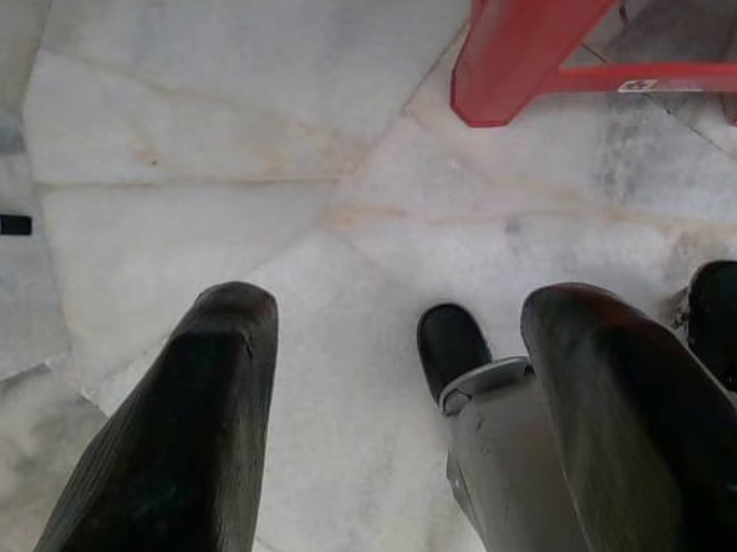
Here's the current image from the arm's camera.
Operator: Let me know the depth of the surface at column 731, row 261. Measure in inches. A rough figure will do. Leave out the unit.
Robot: 25
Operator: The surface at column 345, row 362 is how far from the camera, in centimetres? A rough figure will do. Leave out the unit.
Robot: 64
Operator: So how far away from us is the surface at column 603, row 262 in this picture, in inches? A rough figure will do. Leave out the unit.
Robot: 25
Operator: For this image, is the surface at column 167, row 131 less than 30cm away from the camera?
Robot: No
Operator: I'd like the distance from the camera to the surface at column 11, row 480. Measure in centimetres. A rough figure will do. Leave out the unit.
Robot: 66
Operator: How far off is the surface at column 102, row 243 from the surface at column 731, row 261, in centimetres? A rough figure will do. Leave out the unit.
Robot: 66
